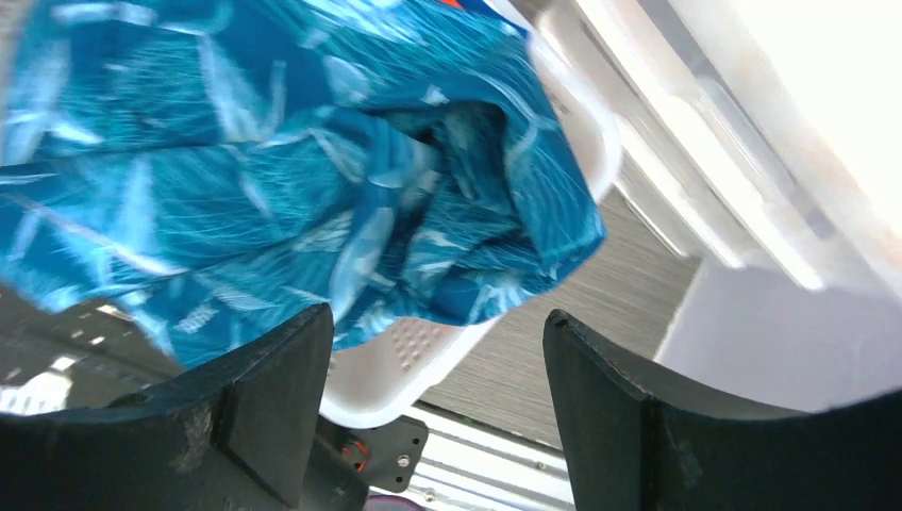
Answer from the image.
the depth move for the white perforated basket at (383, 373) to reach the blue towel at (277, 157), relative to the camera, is closer
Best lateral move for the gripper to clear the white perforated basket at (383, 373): right.
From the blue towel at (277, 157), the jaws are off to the right as seen in the photo.
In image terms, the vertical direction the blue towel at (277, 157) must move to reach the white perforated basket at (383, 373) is down.
